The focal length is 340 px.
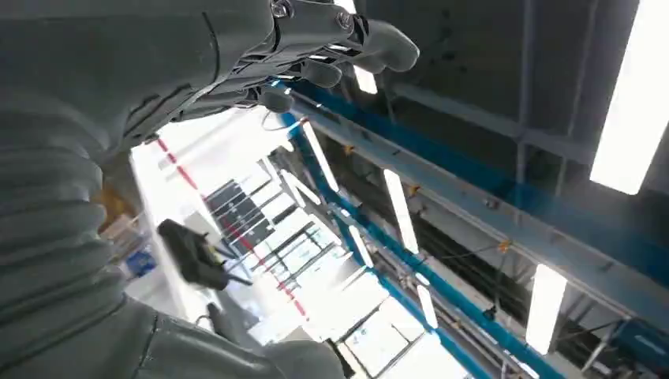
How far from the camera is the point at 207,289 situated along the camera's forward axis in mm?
778
